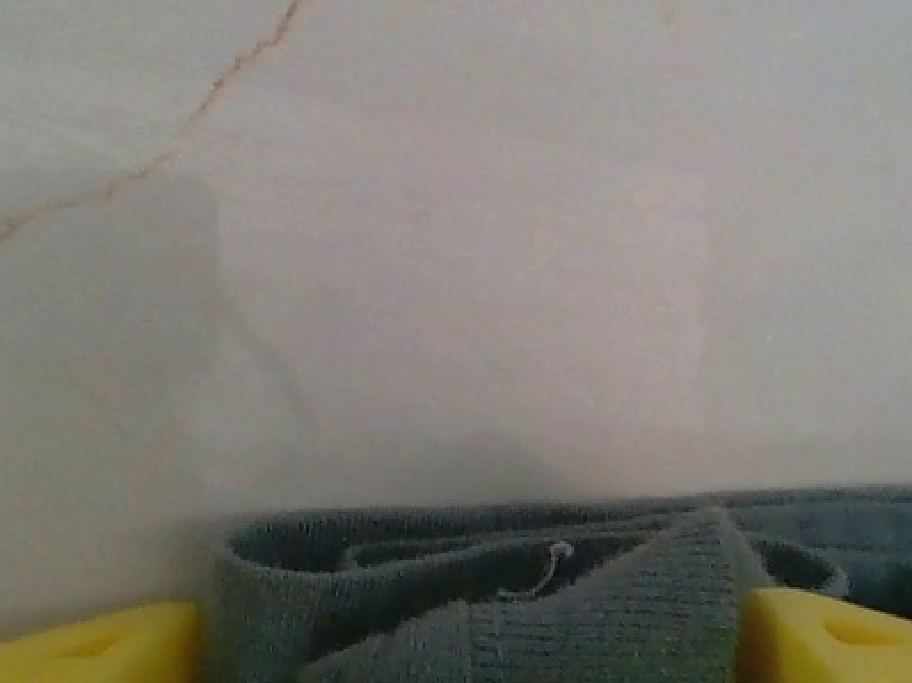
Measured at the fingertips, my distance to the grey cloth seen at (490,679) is 17 millimeters.
